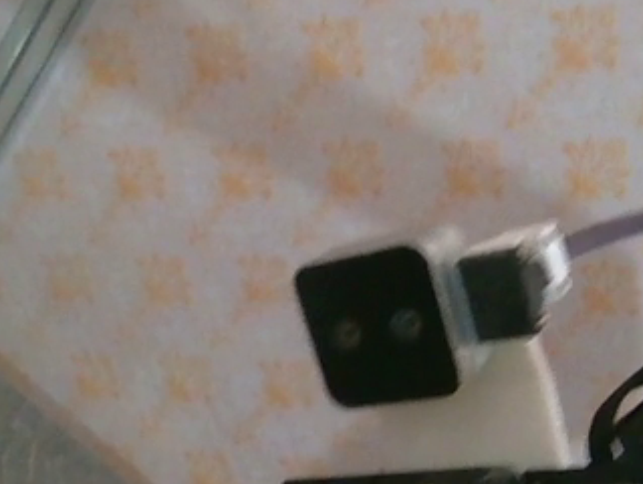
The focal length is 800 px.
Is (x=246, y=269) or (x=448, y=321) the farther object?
(x=246, y=269)

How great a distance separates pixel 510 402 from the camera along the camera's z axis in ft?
0.671

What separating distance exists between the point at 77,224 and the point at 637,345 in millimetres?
488

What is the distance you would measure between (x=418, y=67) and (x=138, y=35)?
0.230 metres

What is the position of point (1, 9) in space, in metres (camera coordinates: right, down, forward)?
(-0.246, -0.177, 0.644)

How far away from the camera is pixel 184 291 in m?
0.706

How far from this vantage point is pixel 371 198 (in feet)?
2.121

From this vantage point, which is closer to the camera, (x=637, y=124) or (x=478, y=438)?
(x=478, y=438)

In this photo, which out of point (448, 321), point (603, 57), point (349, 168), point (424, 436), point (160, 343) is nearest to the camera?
point (448, 321)

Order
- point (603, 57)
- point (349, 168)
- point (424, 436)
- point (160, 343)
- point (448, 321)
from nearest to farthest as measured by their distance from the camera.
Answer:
point (448, 321) → point (424, 436) → point (603, 57) → point (349, 168) → point (160, 343)

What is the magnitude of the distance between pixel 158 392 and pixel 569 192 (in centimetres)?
40.4

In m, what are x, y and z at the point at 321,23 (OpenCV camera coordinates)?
(0.001, -0.165, 0.632)

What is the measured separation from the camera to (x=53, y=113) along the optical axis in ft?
2.309

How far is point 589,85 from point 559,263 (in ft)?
1.351

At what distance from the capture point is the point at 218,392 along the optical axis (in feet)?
2.350

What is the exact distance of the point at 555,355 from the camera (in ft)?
2.070

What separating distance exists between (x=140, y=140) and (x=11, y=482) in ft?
0.983

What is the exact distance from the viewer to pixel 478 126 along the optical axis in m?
0.615

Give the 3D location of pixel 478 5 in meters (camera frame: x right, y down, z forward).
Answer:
(0.115, -0.171, 0.599)

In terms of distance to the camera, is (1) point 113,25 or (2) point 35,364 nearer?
(1) point 113,25

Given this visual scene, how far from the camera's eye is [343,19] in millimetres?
627

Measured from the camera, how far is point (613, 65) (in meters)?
0.581

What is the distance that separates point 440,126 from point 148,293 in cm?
29.6
